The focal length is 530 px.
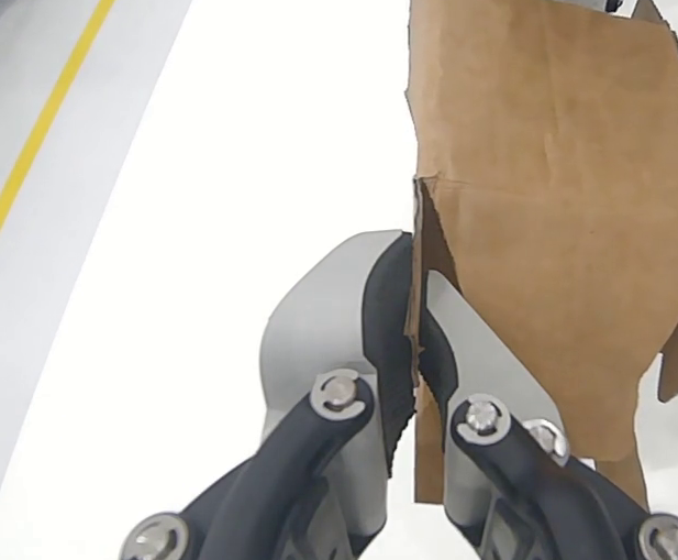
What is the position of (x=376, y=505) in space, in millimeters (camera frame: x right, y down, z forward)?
(7, 40, 93)

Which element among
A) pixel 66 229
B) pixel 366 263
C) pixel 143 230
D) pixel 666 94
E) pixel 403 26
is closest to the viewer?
pixel 366 263

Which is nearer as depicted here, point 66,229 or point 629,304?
point 629,304

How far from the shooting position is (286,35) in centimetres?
52.9

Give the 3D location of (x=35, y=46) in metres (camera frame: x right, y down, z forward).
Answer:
(-1.194, -0.918, 2.202)

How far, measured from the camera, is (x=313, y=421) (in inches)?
3.40

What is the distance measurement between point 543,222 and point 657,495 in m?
0.23

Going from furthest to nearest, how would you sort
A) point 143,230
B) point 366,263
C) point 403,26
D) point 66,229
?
point 66,229 > point 143,230 > point 403,26 > point 366,263

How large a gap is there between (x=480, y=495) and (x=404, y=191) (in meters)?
0.34

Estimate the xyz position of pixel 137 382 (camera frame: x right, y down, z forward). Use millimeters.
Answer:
(-164, 84, 458)

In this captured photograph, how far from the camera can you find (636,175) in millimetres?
124

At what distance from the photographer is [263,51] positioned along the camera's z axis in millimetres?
535

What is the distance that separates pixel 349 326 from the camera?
97 mm

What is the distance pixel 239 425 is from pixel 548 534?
1.174ft

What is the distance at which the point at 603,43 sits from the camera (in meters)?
0.15

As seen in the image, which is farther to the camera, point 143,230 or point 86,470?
point 143,230

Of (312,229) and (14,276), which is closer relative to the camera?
(312,229)

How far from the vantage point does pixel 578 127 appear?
0.435 ft

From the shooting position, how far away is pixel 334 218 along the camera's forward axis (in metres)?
0.43

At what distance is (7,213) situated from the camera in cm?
185.9

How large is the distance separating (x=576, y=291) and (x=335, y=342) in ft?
0.21

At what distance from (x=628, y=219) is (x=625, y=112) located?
35mm

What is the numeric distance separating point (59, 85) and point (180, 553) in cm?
229.8
